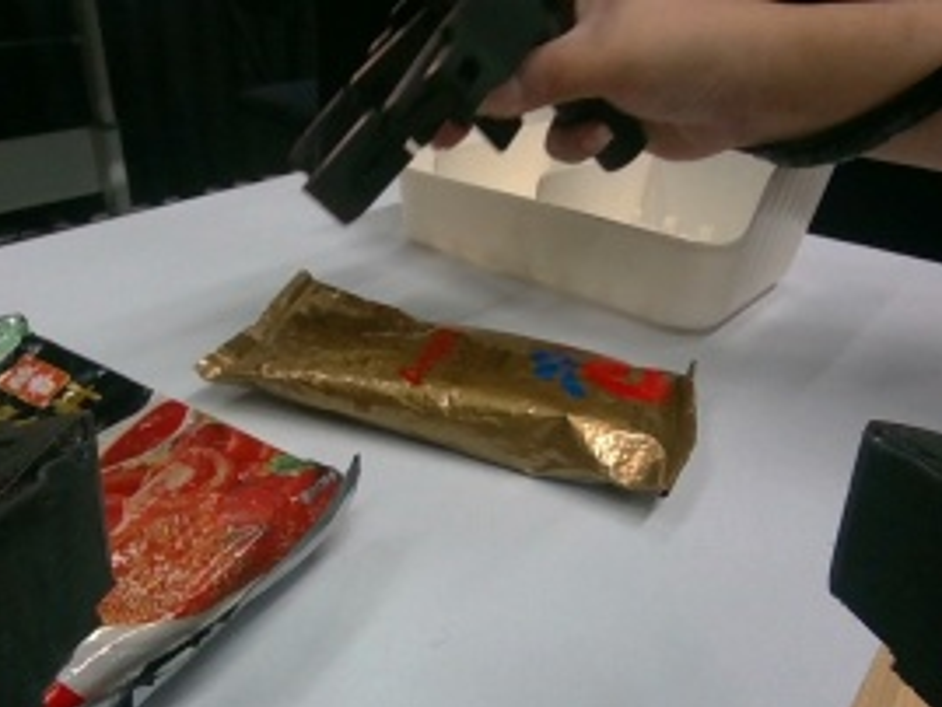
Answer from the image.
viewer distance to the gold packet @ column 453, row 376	12.0 in.
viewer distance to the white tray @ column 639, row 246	15.0 in.
